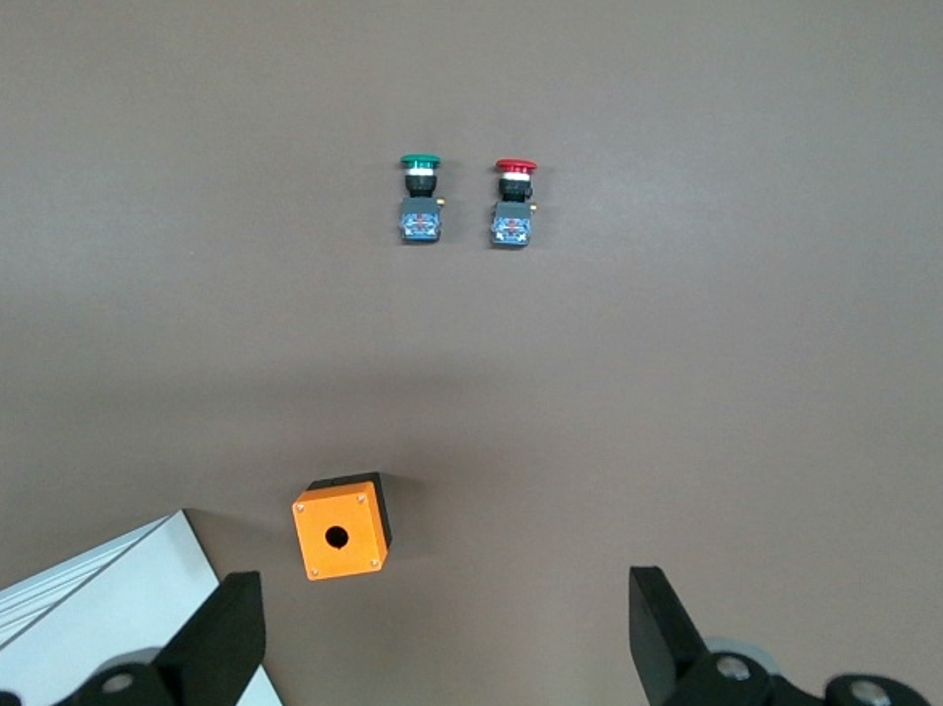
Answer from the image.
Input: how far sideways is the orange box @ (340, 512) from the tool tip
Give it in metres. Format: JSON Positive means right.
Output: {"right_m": -0.123}
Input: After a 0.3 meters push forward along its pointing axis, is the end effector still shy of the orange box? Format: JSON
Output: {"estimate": true}
